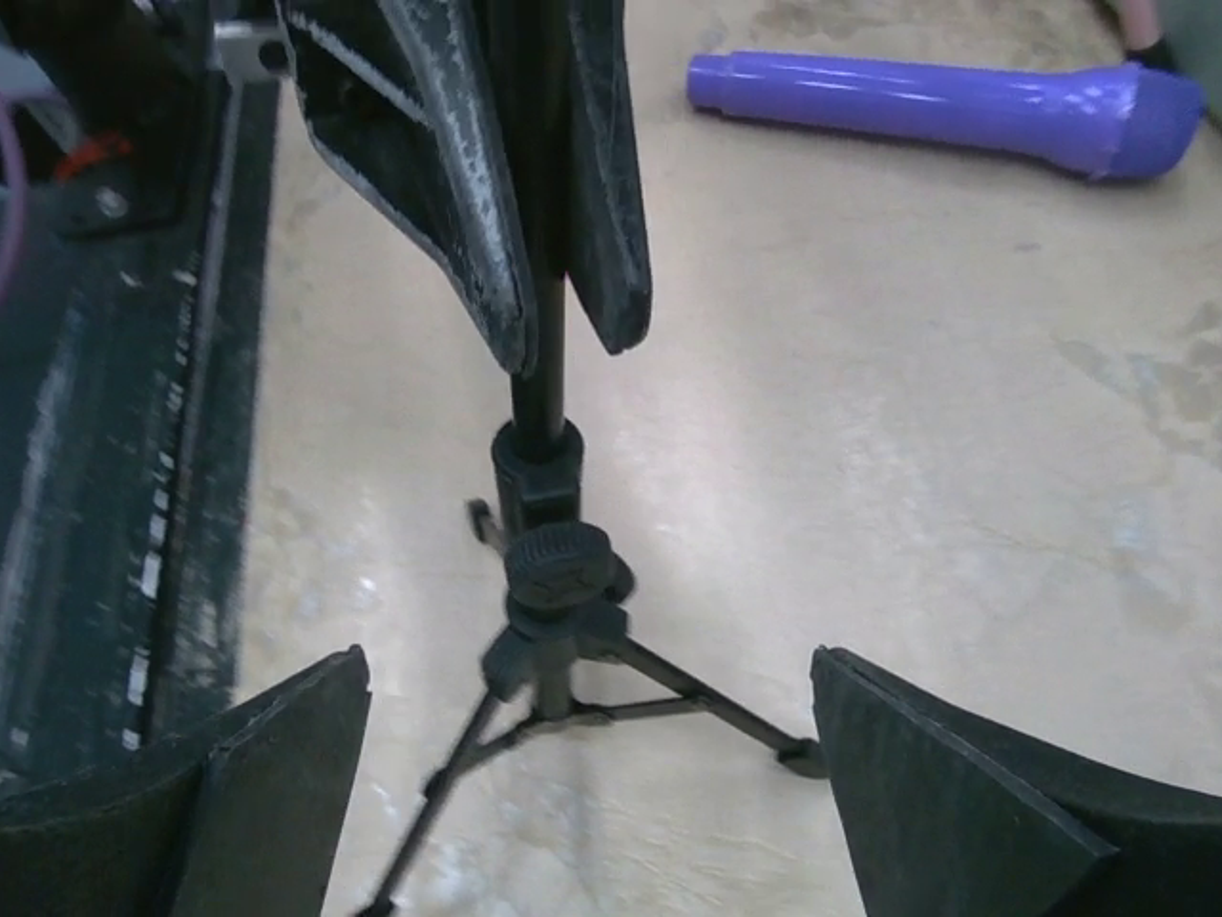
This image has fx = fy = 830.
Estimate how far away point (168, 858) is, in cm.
7.6
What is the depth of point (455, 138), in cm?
11.0
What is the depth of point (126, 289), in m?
0.436
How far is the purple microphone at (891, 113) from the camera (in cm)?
37.8
